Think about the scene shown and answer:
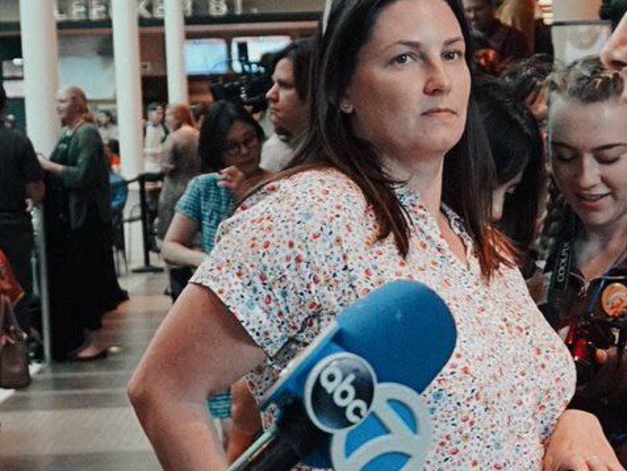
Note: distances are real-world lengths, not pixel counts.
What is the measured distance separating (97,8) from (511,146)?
83.9ft

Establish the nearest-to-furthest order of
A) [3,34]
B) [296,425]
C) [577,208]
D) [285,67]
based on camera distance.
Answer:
[296,425], [577,208], [285,67], [3,34]

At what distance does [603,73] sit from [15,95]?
24.6 metres

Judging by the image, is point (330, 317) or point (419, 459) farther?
point (330, 317)

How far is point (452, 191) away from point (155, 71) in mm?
27404

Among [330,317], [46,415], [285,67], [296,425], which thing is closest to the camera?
[296,425]

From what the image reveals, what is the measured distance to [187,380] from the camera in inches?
86.8

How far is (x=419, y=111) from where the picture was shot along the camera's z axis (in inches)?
93.2

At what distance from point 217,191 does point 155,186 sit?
1386 cm

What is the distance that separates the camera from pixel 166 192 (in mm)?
9411

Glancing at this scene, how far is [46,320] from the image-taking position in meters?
10.7

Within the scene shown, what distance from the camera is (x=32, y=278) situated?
34.0ft

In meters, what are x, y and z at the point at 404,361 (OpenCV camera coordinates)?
(0.06, 0.09, 1.06)

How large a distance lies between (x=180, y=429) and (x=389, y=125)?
1.91 ft

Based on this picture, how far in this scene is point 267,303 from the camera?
86.0 inches

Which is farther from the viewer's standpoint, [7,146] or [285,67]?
[7,146]

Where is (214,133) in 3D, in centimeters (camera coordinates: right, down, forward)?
(-44, -46, 673)

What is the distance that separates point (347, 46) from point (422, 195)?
0.28 meters

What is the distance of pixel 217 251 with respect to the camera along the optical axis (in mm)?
2217

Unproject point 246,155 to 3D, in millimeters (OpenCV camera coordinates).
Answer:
(-302, -357, 6729)

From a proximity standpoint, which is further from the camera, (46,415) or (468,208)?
(46,415)

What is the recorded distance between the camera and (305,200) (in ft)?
7.29

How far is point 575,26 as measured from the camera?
635 centimetres
